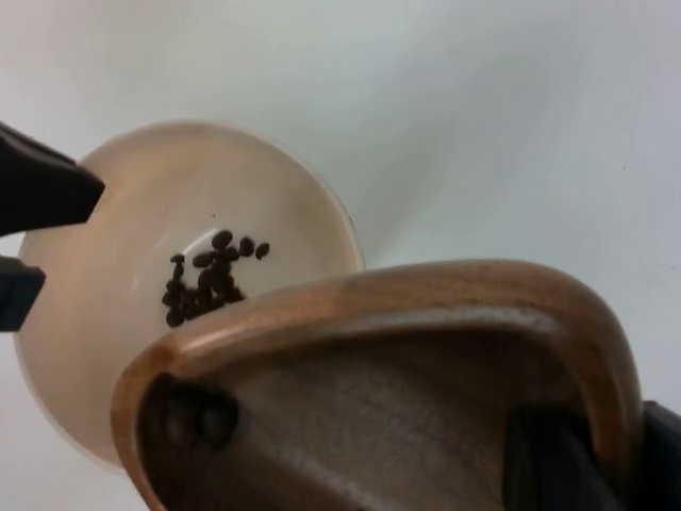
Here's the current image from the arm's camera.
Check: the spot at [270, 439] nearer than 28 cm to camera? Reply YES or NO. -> YES
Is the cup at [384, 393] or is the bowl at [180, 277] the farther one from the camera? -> the bowl
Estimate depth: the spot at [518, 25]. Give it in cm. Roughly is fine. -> 41 cm
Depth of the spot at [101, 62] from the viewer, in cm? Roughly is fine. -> 43 cm
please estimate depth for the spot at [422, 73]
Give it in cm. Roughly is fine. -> 41 cm
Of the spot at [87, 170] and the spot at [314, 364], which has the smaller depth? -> the spot at [314, 364]
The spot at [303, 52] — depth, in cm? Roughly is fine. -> 42 cm
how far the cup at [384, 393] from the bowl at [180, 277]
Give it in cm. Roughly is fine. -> 23 cm
